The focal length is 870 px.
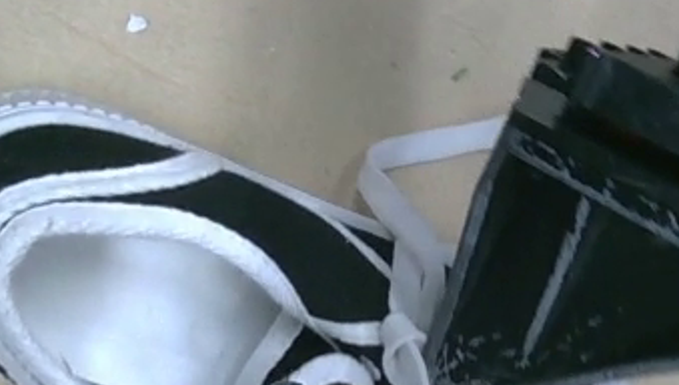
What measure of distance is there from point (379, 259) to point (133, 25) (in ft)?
0.329

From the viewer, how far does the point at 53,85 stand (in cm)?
25.5

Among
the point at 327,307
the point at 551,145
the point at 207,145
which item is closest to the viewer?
the point at 551,145

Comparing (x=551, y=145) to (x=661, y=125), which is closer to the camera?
(x=661, y=125)

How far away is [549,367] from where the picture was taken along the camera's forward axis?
7.78 inches

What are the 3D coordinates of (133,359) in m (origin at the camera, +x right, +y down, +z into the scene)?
(-0.053, 0.043, 0.224)

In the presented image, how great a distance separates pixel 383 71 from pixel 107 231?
4.95 inches

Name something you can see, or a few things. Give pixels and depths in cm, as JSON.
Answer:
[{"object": "shoe", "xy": [125, 281], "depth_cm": 22.5}]

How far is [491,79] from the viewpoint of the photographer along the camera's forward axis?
0.299m

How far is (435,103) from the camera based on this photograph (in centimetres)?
29.3

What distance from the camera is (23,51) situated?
9.93 inches

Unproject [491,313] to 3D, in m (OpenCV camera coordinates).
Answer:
(0.036, 0.029, 0.203)

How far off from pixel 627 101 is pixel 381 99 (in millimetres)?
135

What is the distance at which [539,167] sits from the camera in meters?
0.179

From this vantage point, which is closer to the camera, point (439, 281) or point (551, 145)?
point (551, 145)

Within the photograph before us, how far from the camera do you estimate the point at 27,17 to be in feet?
0.827

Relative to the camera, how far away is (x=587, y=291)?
189 millimetres

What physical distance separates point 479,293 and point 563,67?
6.4cm
